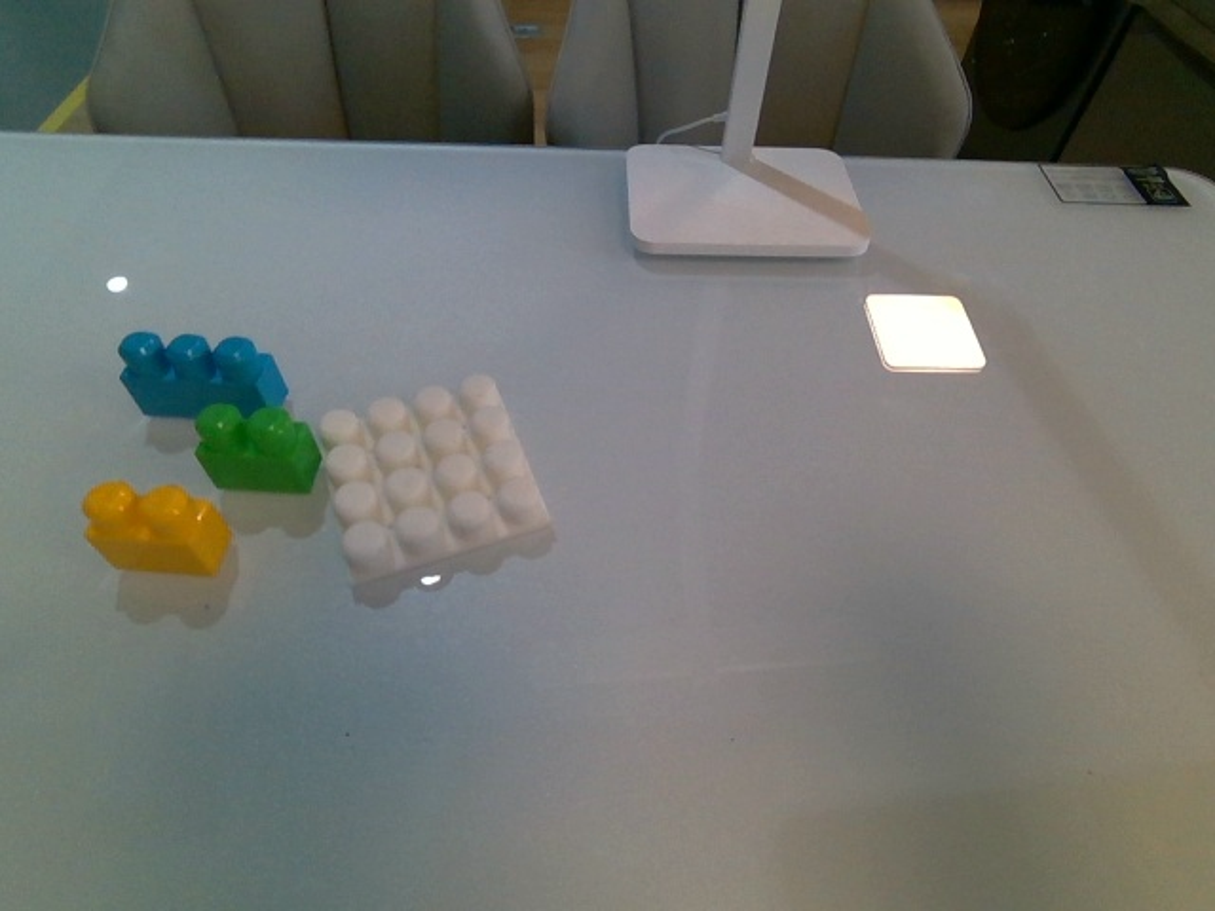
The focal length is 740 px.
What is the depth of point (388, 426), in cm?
50.9
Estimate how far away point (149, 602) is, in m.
0.428
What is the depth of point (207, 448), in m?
0.468
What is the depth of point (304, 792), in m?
0.388
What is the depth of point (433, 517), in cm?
46.3
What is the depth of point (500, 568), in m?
0.461
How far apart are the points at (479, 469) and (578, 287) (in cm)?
29.1
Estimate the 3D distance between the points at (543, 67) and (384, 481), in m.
0.574
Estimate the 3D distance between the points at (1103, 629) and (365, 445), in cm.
46.9
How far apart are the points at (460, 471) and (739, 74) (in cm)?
46.9
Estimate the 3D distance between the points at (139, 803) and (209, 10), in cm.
84.7
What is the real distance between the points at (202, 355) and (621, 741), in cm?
37.8
